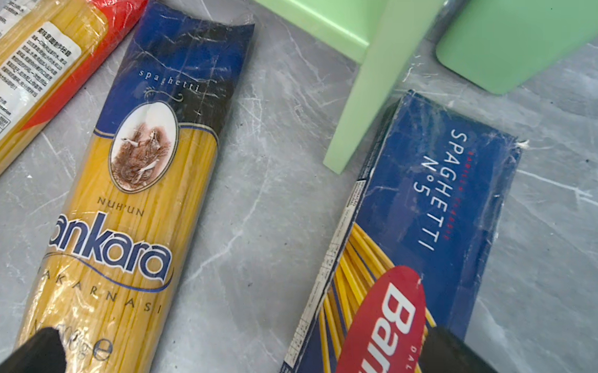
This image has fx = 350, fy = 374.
Prompt: distance from camera to the spot at pixel <432, 259>? A rough figure will do.
Response: 192mm

Prompt: For this photo, is the spot at pixel <41, 122> or the spot at pixel <547, 81> closer to the camera?
Response: The spot at pixel <41, 122>

Prompt: What's the straight distance from the spot at pixel <175, 355> over to the spot at pixel <61, 309>? A rough figure will do.
Response: 67mm

Prompt: Can you tell if the spot at pixel <449, 267> is more than 100mm away from the camera?
Response: Yes

Prompt: Distance from the spot at pixel <547, 81> to the spot at pixel <432, 259>? A rough figure will do.
Response: 163mm

Prompt: I want to know how far the spot at pixel <61, 309> is from the camera. A rough figure will do.
Response: 174mm

